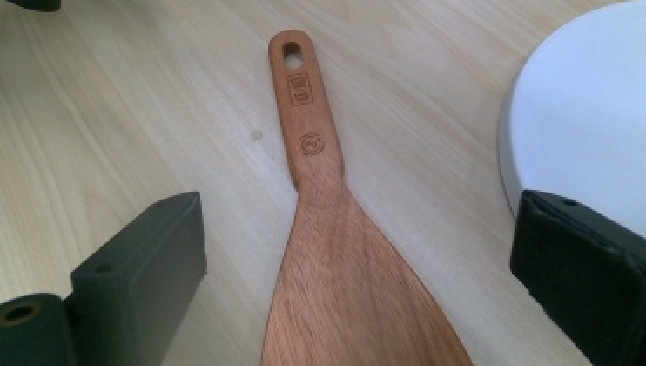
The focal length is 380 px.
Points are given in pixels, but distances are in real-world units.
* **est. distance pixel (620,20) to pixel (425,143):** 12.6 cm
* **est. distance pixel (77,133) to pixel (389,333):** 17.7 cm
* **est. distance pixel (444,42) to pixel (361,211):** 11.5 cm
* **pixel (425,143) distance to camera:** 17.9 cm
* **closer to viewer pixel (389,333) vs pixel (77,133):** pixel (389,333)
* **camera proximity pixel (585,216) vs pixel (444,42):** pixel (585,216)
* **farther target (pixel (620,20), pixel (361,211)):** pixel (620,20)
